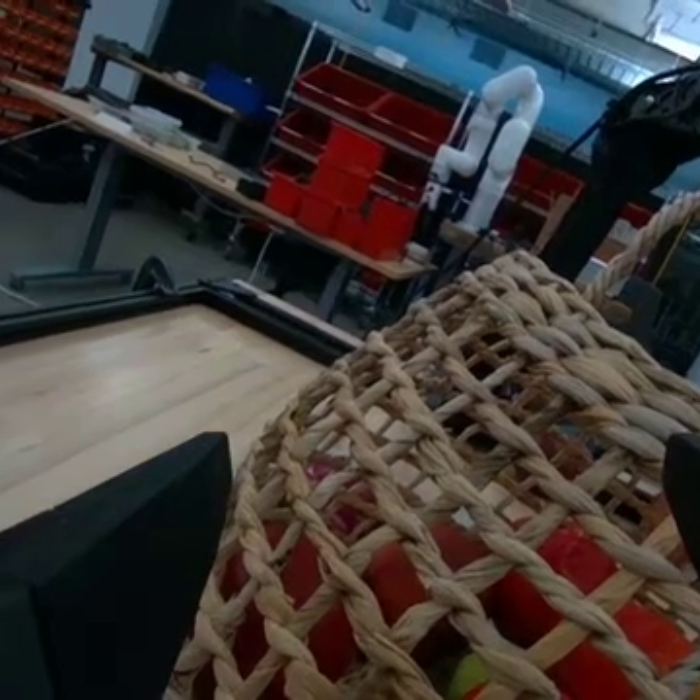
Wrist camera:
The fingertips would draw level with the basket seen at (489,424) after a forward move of 73 millimetres.
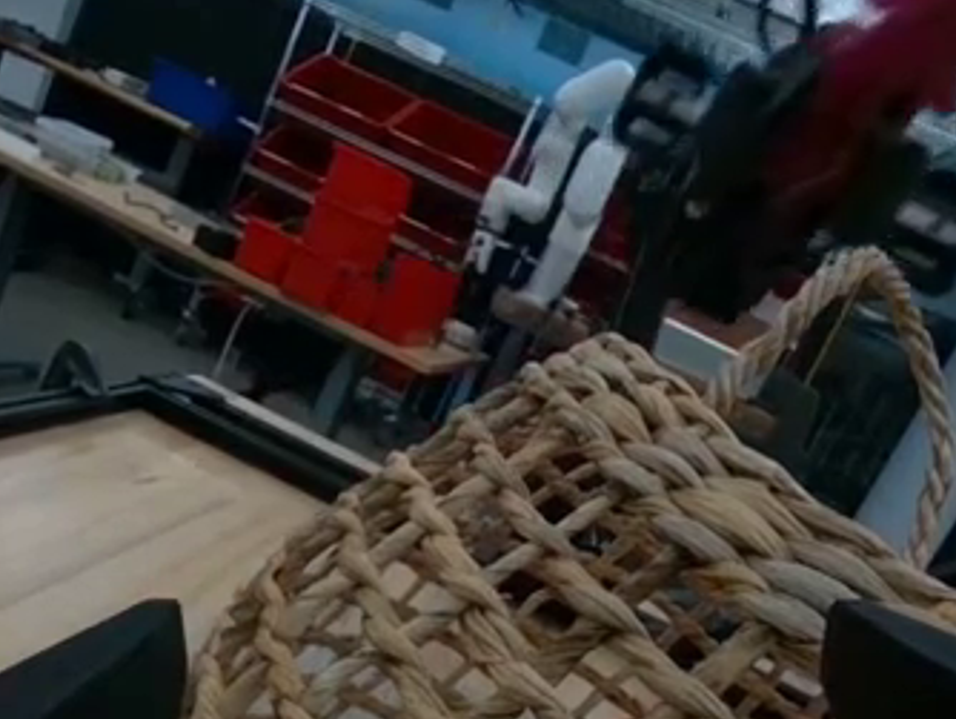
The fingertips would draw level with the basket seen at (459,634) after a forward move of 56 millimetres.
